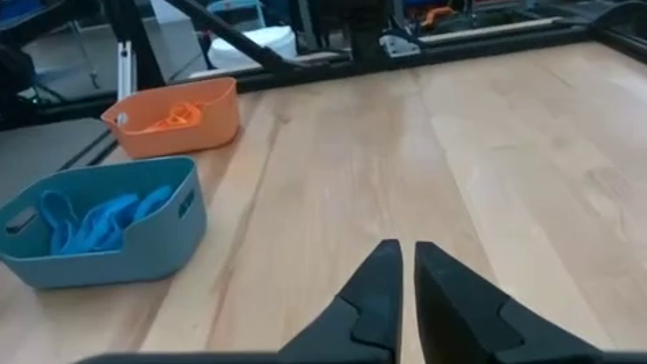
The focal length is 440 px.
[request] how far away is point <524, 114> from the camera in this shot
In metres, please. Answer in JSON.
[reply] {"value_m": 0.478}
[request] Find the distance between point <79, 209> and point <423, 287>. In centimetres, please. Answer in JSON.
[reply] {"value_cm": 40.4}
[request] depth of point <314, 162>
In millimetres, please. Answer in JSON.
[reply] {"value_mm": 476}
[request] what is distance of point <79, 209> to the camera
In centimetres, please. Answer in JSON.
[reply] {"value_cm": 41.5}
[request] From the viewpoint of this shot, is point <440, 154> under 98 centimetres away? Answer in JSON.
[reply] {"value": true}
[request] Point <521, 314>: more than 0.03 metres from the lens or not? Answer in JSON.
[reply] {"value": true}
